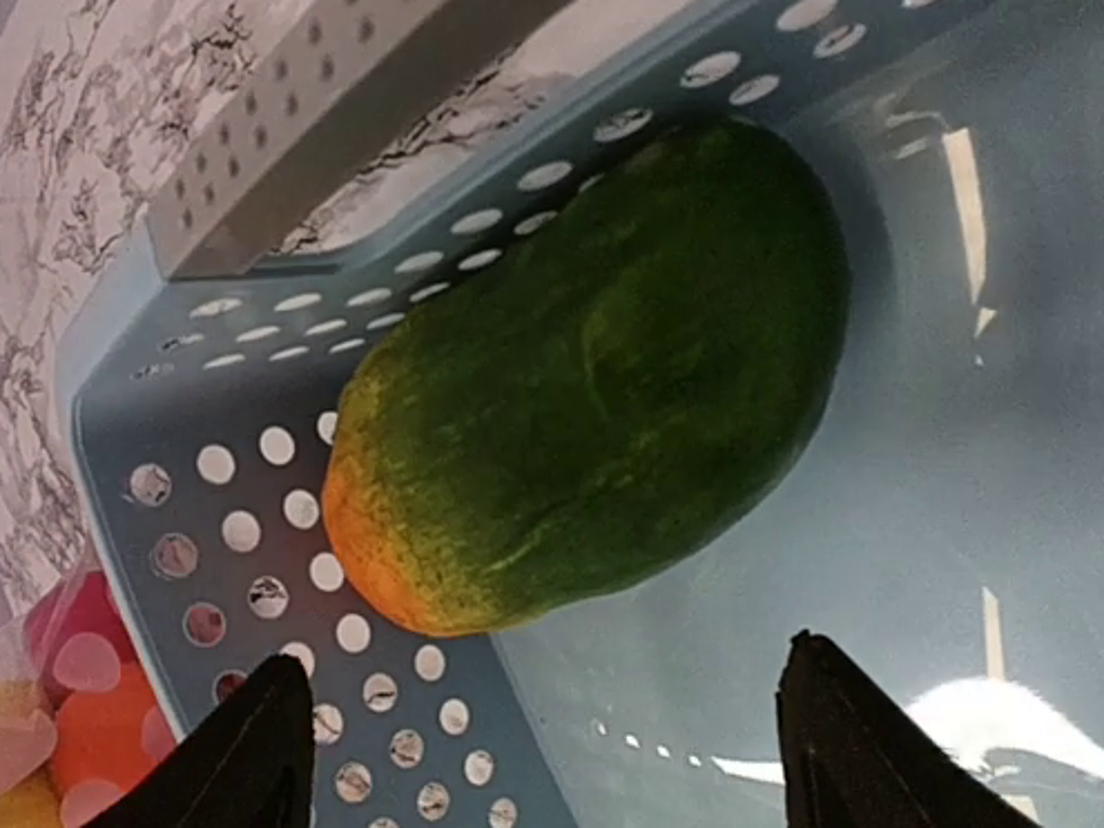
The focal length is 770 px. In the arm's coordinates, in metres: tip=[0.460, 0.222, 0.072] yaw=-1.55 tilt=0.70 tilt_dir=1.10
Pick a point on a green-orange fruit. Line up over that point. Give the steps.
Green-orange fruit: at (572, 420)
Where the gripper would land: (727, 531)
Error right in the picture ≈ -0.001 m
Error up in the picture ≈ 0.037 m
Picture right, in the arm's axes = (cos(yaw), sin(yaw)) = (cos(-1.55), sin(-1.55)) = (0.021, -1.000)
Picture up, in the arm's axes = (-sin(yaw), cos(yaw)) = (1.000, 0.021)
Move = error right · picture right + error up · picture up = -0.001 · (0.021, -1.000) + 0.037 · (1.000, 0.021) = (0.037, 0.002) m
New position = tip + move = (0.460, 0.222) + (0.037, 0.002) = (0.497, 0.224) m
Distance to move = √(0.037² + 0.002²) = 0.037 m
Already lined up (within 0.02 m)? 0.037 ≥ 0.02, so no
